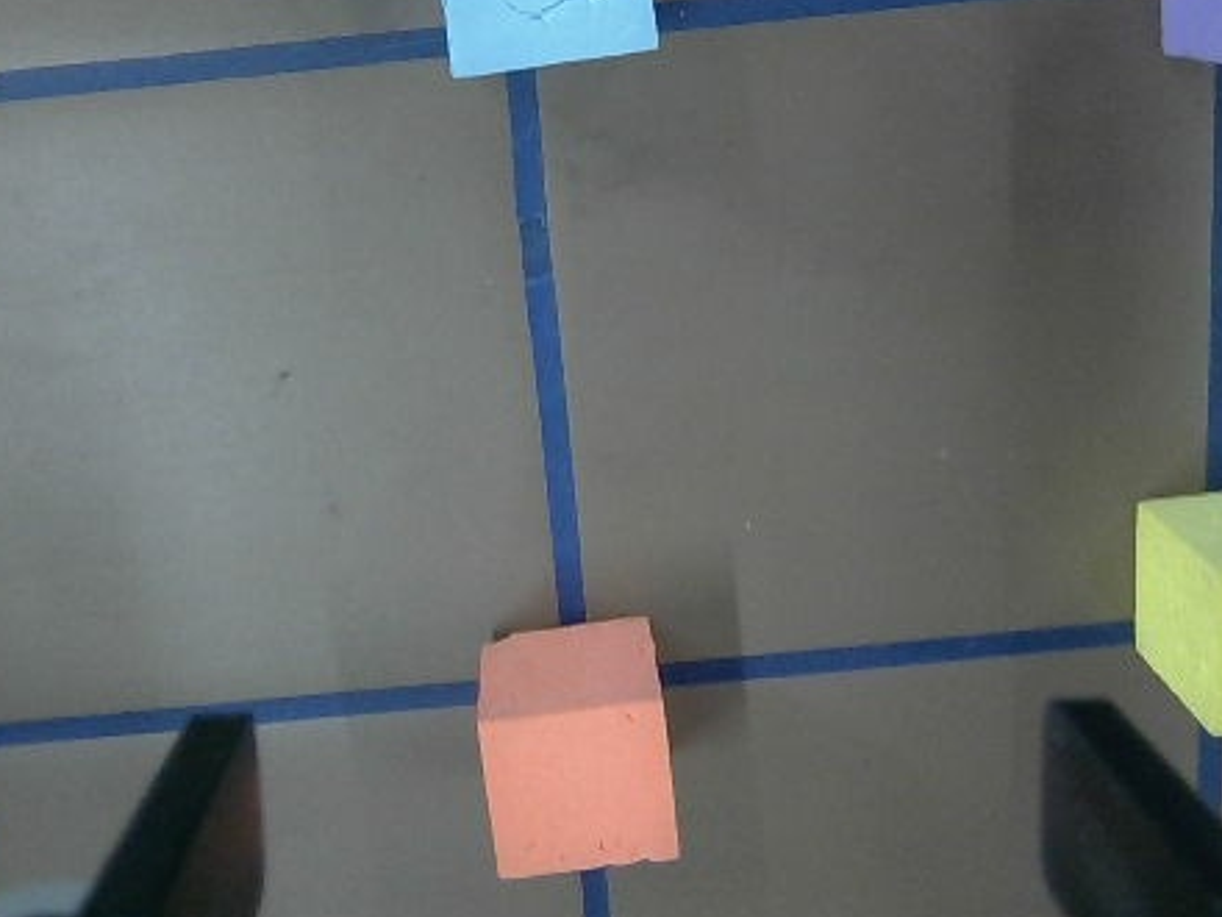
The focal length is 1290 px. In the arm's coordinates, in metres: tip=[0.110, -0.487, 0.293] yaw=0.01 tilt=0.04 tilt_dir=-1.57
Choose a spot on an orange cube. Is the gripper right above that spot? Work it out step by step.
Orange cube: pixel (576, 754)
Where the gripper would land: (583, 305)
Error right in the picture ≈ -0.006 m
Error up in the picture ≈ -0.139 m
Picture right, in the arm's axes = (cos(yaw), sin(yaw)) = (cos(0.01), sin(0.01)) = (1.000, 0.010)
Picture up, in the arm's axes = (-sin(yaw), cos(yaw)) = (-0.010, 1.000)
Move = error right × picture right + error up × picture up = -0.006 × (1.000, 0.010) + (-0.139) × (-0.010, 1.000) = (-0.005, -0.139) m
New position = tip + move = (0.110, -0.487) + (-0.005, -0.139) = (0.105, -0.626) m
Distance to move = √((-0.005)² + (-0.139)²) = 0.139 m
Lined up (within 0.02 m)? 0.139 ≥ 0.02, so no
